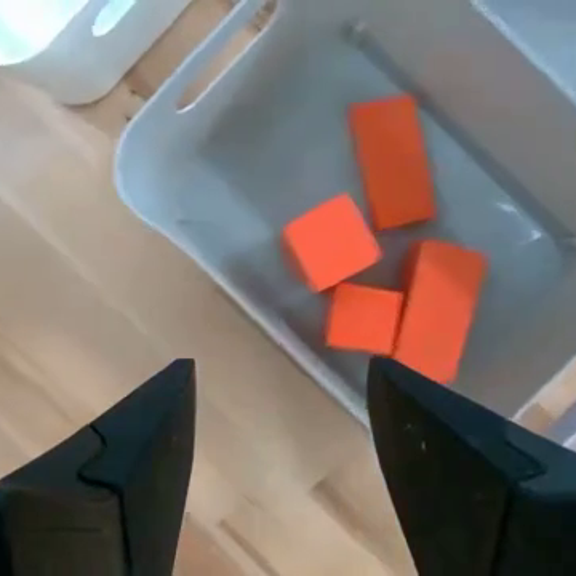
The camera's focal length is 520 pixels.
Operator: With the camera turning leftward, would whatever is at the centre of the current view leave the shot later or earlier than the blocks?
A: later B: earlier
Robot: A
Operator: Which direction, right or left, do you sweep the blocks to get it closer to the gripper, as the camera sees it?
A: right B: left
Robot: B
